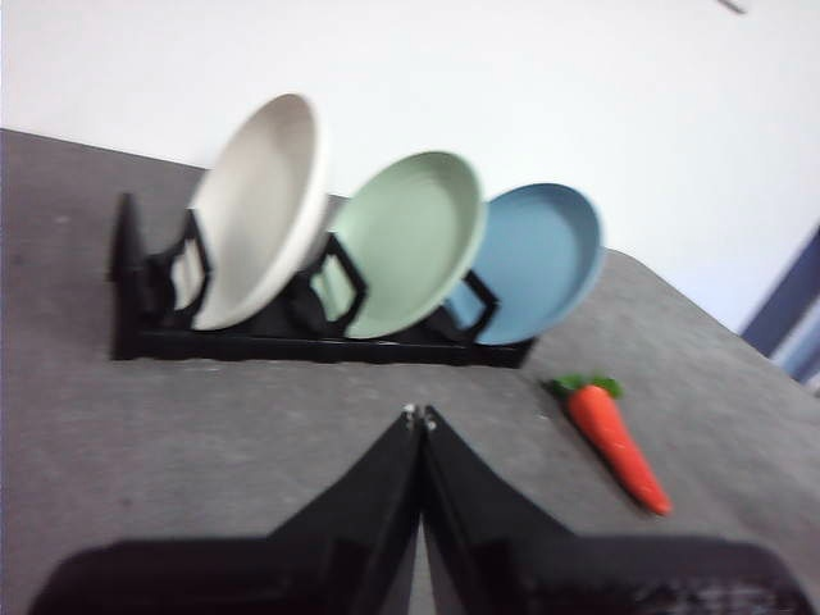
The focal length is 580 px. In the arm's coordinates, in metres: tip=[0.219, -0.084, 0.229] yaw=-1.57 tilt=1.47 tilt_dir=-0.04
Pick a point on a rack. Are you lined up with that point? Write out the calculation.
Rack: at (322, 344)
Where the gripper would land if it went straight down: below the picture
Offset right in the picture ≈ -0.018 m
Offset up in the picture ≈ 0.331 m
Picture right, in the arm's axes = (cos(yaw), sin(yaw)) = (cos(-1.57), sin(-1.57)) = (0.001, -1.000)
Picture up, in the arm's axes = (-sin(yaw), cos(yaw)) = (1.000, 0.001)
Move = offset right × picture right + offset up × picture up = -0.018 × (0.001, -1.000) + 0.331 × (1.000, 0.001) = (0.331, 0.018) m
New position = tip + move = (0.219, -0.084) + (0.331, 0.018) = (0.550, -0.066) m
Distance to move = √(0.331² + 0.018²) = 0.331 m
Lined up (within 0.02 m)? 0.331 ≥ 0.02, so no
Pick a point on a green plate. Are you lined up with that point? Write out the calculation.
Green plate: at (404, 242)
Where the gripper would land if it went straight down: below the picture
Offset right in the picture ≈ 0.026 m
Offset up in the picture ≈ 0.424 m
Picture right, in the arm's axes = (cos(yaw), sin(yaw)) = (cos(-1.57), sin(-1.57)) = (0.001, -1.000)
Picture up, in the arm's axes = (-sin(yaw), cos(yaw)) = (1.000, 0.001)
Move = offset right × picture right + offset up × picture up = 0.026 × (0.001, -1.000) + 0.424 × (1.000, 0.001) = (0.424, -0.026) m
New position = tip + move = (0.219, -0.084) + (0.424, -0.026) = (0.643, -0.110) m
Distance to move = √(0.424² + (-0.026)²) = 0.425 m
Lined up (within 0.02 m)? 0.425 ≥ 0.02, so no
